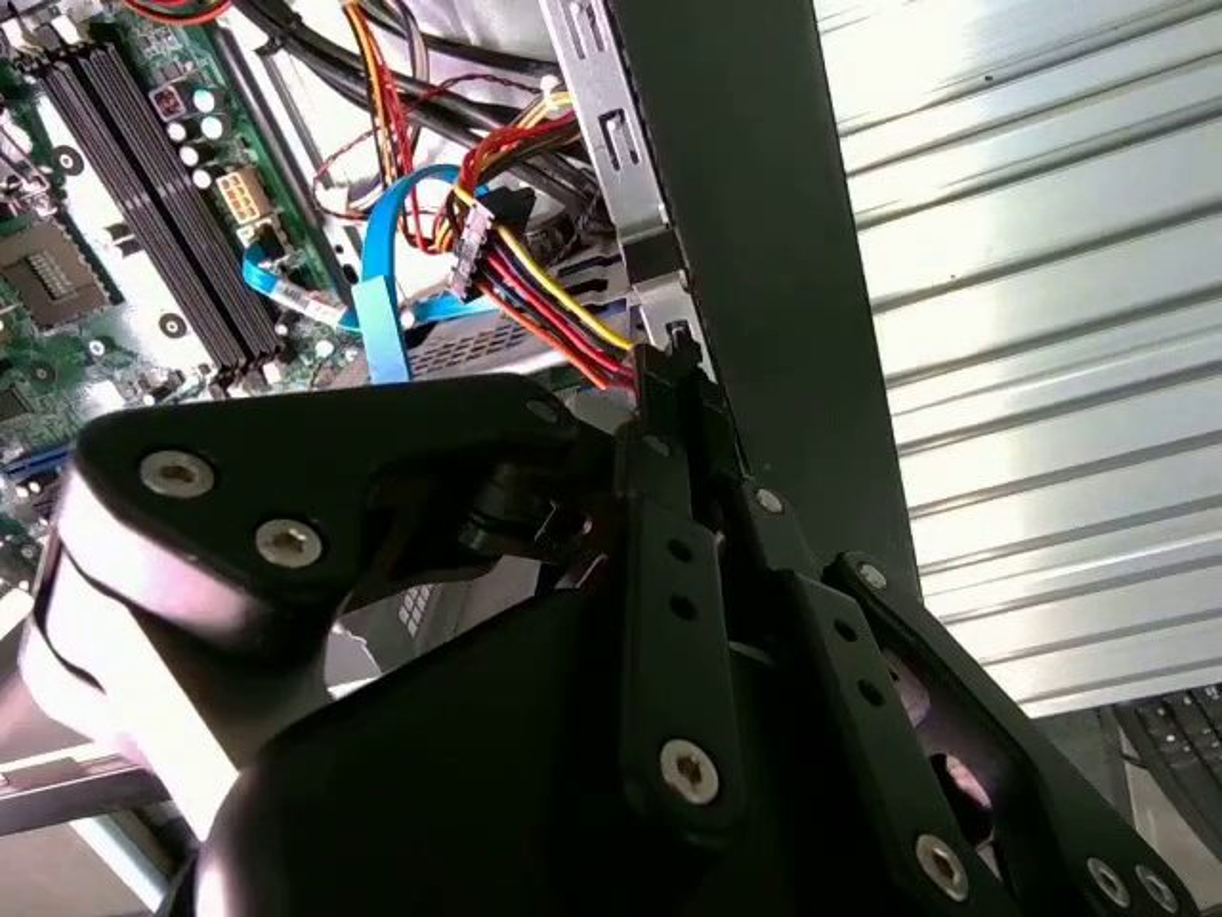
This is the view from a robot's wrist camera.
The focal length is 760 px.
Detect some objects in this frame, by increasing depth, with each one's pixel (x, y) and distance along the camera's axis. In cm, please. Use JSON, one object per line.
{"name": "blue flat cable", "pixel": [375, 298], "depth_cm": 15.1}
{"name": "multicolored wire bundle", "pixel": [388, 117], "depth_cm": 23.9}
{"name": "blue flat cable", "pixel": [445, 306], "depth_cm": 26.9}
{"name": "blue flat cable", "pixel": [254, 276], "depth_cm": 27.7}
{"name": "green motherboard", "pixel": [90, 327], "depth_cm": 34.2}
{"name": "black keyboard", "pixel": [1177, 738], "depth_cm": 57.5}

